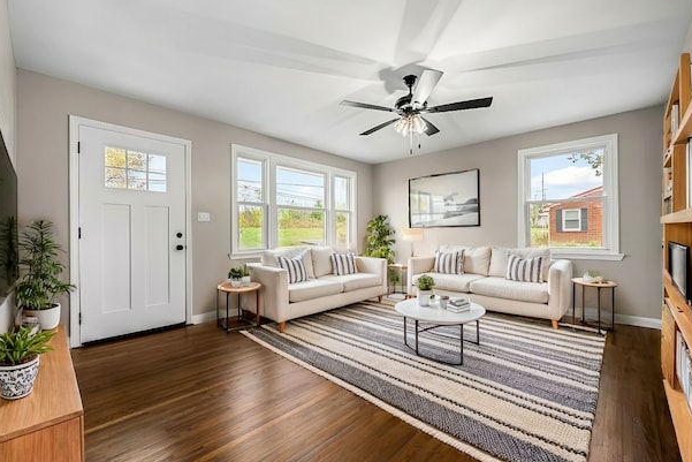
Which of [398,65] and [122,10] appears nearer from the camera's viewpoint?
[122,10]

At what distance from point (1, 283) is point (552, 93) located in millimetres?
4272

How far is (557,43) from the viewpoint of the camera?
7.59ft

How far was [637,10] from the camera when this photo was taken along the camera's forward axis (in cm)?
199

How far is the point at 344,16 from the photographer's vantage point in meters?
2.04

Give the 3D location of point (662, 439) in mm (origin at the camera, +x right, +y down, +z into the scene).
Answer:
(1635, 1076, 1664)

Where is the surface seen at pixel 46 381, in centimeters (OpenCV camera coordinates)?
(-128, 65, 138)

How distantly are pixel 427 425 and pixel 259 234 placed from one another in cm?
333

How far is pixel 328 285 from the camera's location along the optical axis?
3.97 meters

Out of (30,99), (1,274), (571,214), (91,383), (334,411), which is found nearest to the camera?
(1,274)

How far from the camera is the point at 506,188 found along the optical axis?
4620 millimetres

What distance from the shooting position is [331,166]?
5450 millimetres

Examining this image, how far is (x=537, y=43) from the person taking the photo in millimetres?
2306

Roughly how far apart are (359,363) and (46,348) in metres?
1.97

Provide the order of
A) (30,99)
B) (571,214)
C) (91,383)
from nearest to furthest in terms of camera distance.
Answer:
(91,383)
(30,99)
(571,214)

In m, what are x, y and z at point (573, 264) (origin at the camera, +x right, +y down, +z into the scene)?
(2.90, 0.42, 4.08)

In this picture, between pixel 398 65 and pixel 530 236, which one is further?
pixel 530 236

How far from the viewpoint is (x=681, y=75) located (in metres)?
1.68

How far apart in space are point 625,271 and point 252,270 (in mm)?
4381

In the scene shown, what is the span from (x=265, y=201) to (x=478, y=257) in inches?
124

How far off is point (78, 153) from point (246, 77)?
1.74 meters

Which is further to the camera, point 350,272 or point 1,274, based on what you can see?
point 350,272

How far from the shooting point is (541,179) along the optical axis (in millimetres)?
4395
